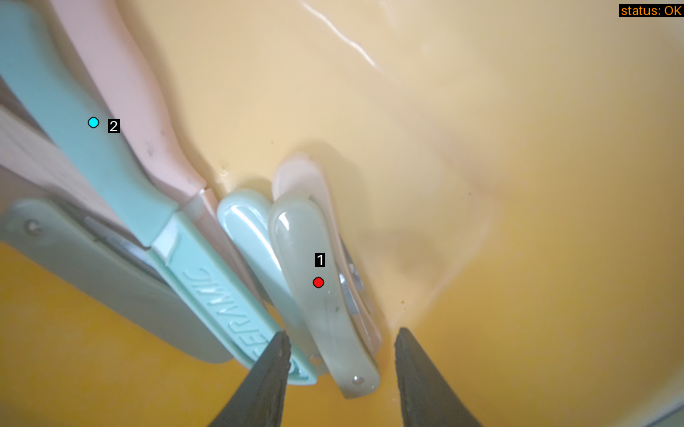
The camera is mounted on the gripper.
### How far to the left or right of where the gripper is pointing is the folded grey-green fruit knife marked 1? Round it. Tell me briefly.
1 centimetre to the left, approximately.

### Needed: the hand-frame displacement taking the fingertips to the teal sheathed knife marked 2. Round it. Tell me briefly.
8 centimetres to the left, 8 centimetres up and 2 centimetres forward in the hand's frame.

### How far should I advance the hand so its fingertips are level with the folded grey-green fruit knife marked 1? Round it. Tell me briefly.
1 centimetre ahead.

